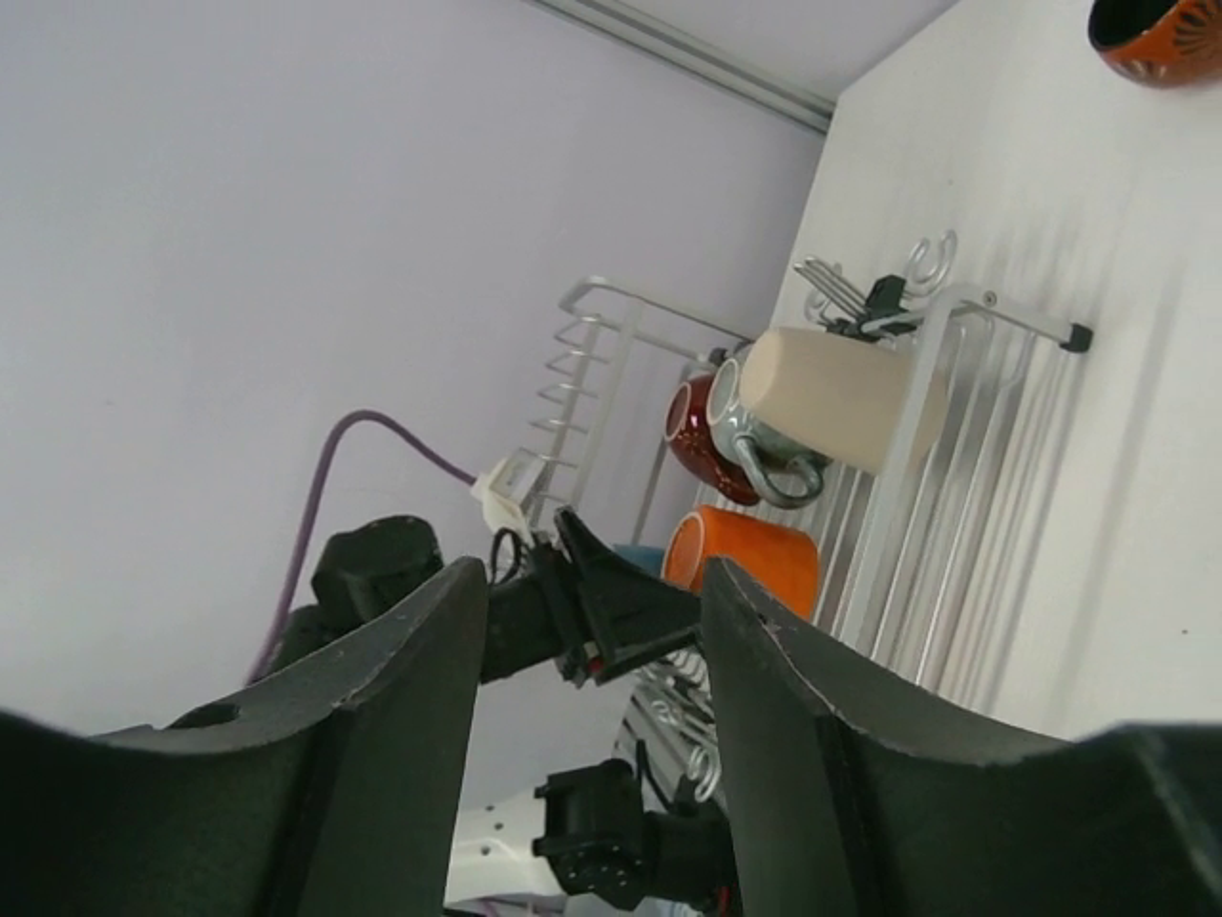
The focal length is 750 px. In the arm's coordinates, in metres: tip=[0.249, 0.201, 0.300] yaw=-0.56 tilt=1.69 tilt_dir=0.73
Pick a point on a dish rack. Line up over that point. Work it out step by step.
Dish rack: at (927, 543)
Where the gripper would land: right of the image
Error right in the image ~ -0.106 m
Error up in the image ~ 0.270 m
Image right, in the arm's axes = (cos(yaw), sin(yaw)) = (cos(-0.56), sin(-0.56)) = (0.847, -0.531)
Image up, in the arm's axes = (-sin(yaw), cos(yaw)) = (0.531, 0.847)
Move = error right * image right + error up * image up = -0.106 * (0.847, -0.531) + 0.270 * (0.531, 0.847) = (0.054, 0.285) m
New position = tip + move = (0.249, 0.201) + (0.054, 0.285) = (0.303, 0.486) m
Distance to move = sqrt(0.054**2 + 0.285**2) = 0.290 m
Lined up already (within 0.02 m)? 0.290 >= 0.02, so no
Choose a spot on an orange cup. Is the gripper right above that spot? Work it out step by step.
Orange cup: at (778, 554)
Where the gripper would land: right of the image
Error right in the image ~ -0.162 m
Error up in the image ~ 0.283 m
Image right, in the arm's axes = (cos(yaw), sin(yaw)) = (cos(-0.56), sin(-0.56)) = (0.847, -0.531)
Image up, in the arm's axes = (-sin(yaw), cos(yaw)) = (0.531, 0.847)
Move = error right * image right + error up * image up = -0.162 * (0.847, -0.531) + 0.283 * (0.531, 0.847) = (0.013, 0.326) m
New position = tip + move = (0.249, 0.201) + (0.013, 0.326) = (0.262, 0.527) m
Distance to move = sqrt(0.013**2 + 0.326**2) = 0.326 m
Lined up (within 0.02 m)? 0.326 >= 0.02, so no
